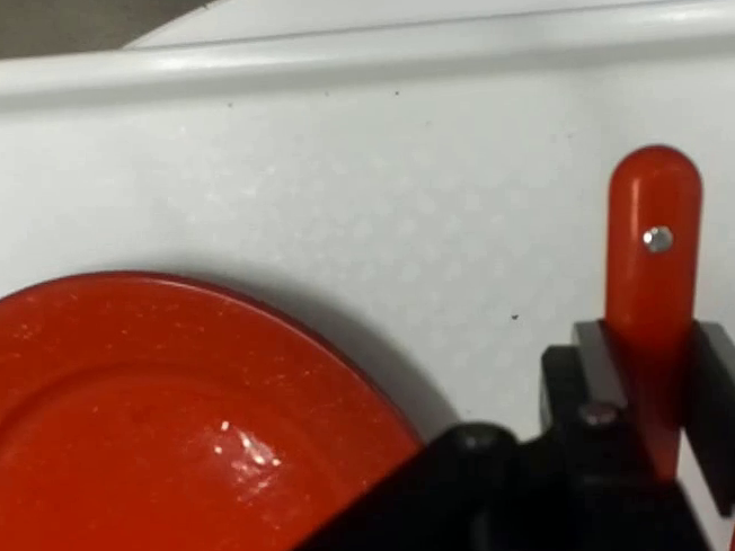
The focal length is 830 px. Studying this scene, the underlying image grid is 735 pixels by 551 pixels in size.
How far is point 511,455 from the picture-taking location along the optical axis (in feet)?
0.375

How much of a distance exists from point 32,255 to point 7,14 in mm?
1040

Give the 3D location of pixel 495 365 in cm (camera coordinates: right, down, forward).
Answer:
(4.8, 3.4, 30.8)

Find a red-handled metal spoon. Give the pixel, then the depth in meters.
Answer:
(654,281), 0.145 meters

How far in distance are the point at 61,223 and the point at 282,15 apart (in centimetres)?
11.9

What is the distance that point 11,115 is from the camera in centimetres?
33.6

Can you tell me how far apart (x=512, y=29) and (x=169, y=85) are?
122 millimetres

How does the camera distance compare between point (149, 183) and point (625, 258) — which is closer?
point (625, 258)

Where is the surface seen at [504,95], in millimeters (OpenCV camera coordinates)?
(49, -64, 292)

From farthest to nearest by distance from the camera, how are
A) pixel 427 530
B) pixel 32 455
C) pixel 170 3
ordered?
pixel 170 3, pixel 32 455, pixel 427 530

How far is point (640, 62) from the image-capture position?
27.6 cm

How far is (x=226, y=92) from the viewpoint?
0.312 m

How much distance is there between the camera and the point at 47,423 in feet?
1.124

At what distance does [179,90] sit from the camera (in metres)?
0.309

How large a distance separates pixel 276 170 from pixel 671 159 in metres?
0.198

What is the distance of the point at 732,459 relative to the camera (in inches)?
4.96

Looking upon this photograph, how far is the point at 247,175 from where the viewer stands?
0.321 metres

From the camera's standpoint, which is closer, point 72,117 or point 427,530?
point 427,530
